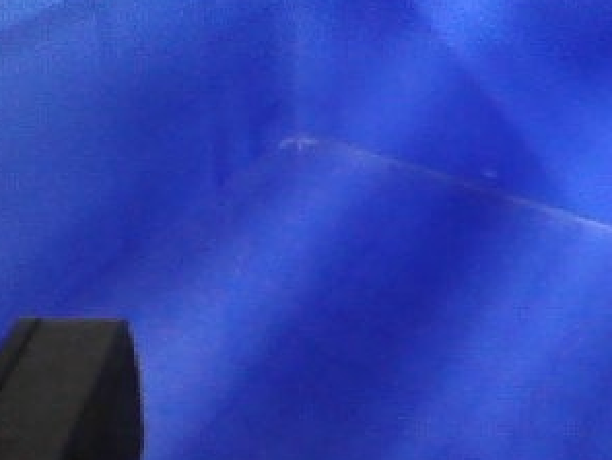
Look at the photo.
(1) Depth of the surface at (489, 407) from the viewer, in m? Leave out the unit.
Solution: 0.384
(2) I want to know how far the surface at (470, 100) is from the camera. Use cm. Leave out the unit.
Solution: 48.0
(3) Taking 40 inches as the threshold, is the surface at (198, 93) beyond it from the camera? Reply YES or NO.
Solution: NO
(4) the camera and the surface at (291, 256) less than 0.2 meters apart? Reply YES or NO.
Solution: NO
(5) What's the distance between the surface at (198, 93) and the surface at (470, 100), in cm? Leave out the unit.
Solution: 12.7
